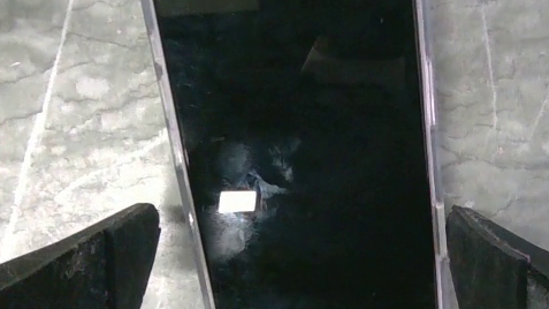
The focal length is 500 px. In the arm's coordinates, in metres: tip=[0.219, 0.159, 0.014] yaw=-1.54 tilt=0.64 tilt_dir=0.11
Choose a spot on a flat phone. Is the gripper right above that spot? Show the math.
Flat phone: pixel (296, 136)
Where the gripper would land: (301, 218)
Error right in the image ~ -0.001 m
Error up in the image ~ 0.025 m
Image right, in the arm's axes = (cos(yaw), sin(yaw)) = (cos(-1.54), sin(-1.54)) = (0.031, -1.000)
Image up, in the arm's axes = (-sin(yaw), cos(yaw)) = (1.000, 0.031)
Move = error right * image right + error up * image up = -0.001 * (0.031, -1.000) + 0.025 * (1.000, 0.031) = (0.025, 0.002) m
New position = tip + move = (0.219, 0.159) + (0.025, 0.002) = (0.244, 0.161) m
Distance to move = sqrt(0.025**2 + 0.002**2) = 0.025 m
Lined up (within 0.02 m)? 0.025 >= 0.02, so no
